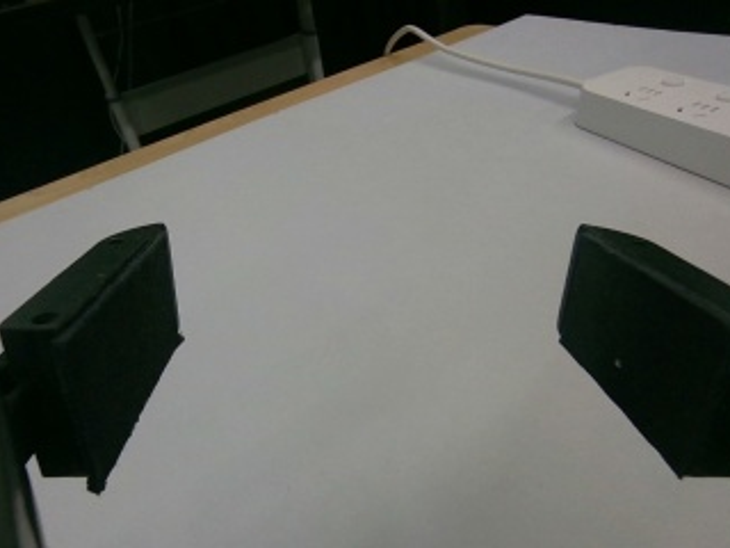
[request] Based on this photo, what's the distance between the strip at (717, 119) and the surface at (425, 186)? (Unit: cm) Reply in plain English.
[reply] Straight line: 19.0 cm.
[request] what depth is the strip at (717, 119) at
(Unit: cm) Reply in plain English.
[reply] About 33.3 cm from the camera.
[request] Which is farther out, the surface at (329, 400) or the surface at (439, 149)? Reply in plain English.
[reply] The surface at (439, 149) is the more distant one.
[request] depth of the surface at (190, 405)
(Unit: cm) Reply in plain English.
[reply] It's roughly 23.8 cm from the lens.
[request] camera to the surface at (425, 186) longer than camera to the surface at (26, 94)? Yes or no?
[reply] no
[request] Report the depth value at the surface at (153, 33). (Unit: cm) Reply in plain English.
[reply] Roughly 152.2 cm.
